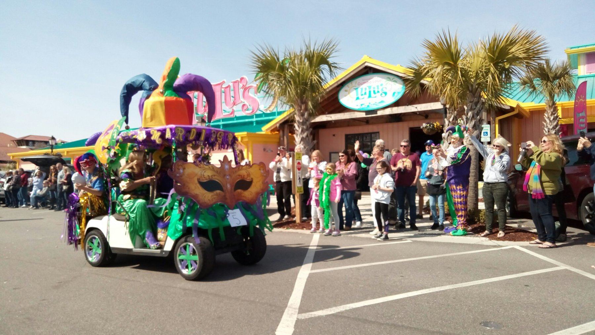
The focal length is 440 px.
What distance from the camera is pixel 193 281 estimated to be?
5660mm

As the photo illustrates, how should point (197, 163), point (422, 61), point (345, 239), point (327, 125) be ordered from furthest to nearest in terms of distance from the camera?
point (327, 125) → point (422, 61) → point (345, 239) → point (197, 163)

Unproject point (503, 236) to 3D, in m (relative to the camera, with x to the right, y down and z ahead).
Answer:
(3.86, 1.29, 8.16)

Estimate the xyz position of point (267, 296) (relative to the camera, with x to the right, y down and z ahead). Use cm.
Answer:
(-34, 147, 495)

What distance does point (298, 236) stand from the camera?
9328 mm

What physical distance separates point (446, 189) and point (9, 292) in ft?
25.9

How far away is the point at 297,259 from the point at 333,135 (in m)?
12.5

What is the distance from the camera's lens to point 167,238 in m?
5.98

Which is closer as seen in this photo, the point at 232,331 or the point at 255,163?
the point at 232,331

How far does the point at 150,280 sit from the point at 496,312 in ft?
13.8

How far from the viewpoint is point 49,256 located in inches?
309

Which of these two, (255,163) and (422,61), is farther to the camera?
(422,61)

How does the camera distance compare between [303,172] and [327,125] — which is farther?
[327,125]

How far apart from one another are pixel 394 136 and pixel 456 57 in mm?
8234

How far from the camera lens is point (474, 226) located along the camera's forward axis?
30.3ft

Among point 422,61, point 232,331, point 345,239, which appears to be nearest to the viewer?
point 232,331

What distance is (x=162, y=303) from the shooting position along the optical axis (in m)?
4.80

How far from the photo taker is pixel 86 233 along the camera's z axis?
271 inches

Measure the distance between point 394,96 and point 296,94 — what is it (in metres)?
5.21

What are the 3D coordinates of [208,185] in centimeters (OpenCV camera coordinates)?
(-118, 23, 580)

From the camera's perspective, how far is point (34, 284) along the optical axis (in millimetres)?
5859

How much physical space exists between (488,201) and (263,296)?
5.19m

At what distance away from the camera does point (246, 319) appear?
4219 millimetres
